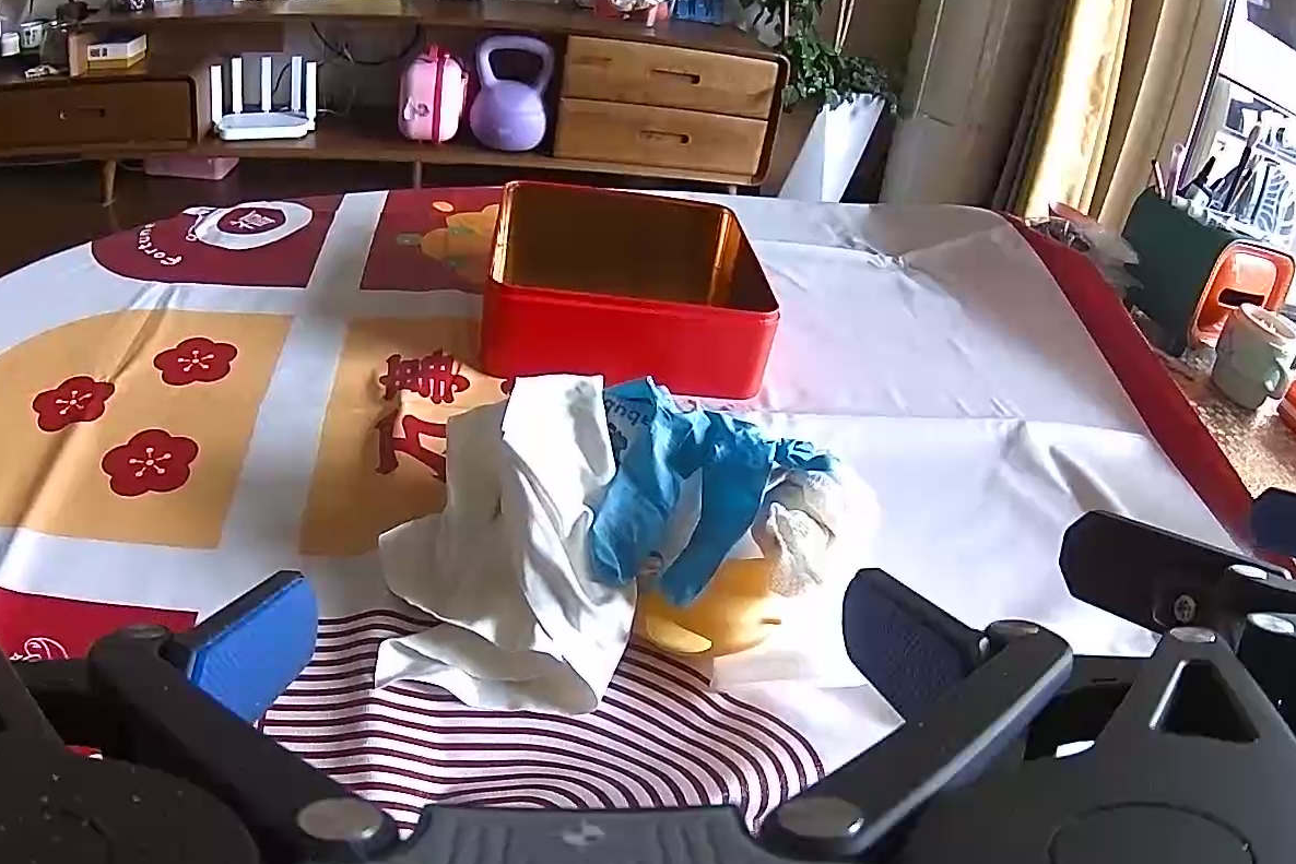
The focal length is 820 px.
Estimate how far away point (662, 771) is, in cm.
28.6
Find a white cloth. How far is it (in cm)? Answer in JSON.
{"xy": [531, 634], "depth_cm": 30.9}
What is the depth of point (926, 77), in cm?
184.9
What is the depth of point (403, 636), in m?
0.324
